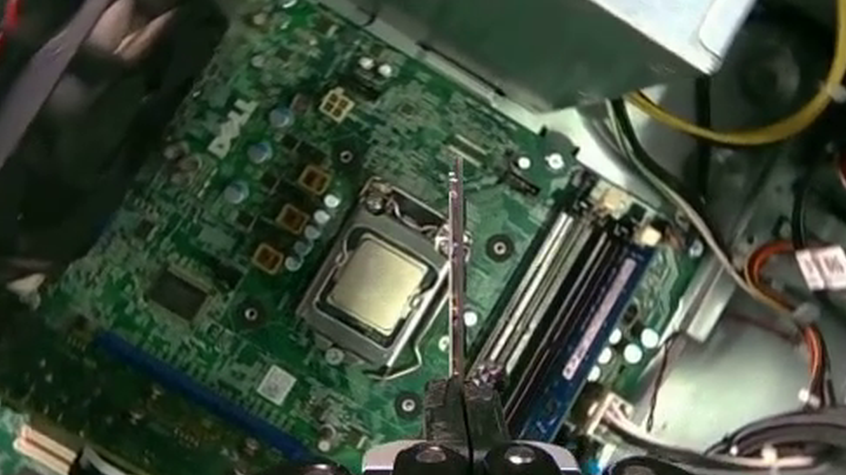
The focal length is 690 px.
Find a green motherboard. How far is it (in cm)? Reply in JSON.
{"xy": [180, 354], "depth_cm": 27.9}
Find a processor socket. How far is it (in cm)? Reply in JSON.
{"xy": [376, 286], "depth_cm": 28.0}
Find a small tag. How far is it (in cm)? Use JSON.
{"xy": [825, 267], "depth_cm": 22.6}
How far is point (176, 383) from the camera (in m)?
0.267
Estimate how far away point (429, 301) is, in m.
0.283
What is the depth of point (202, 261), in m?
0.281
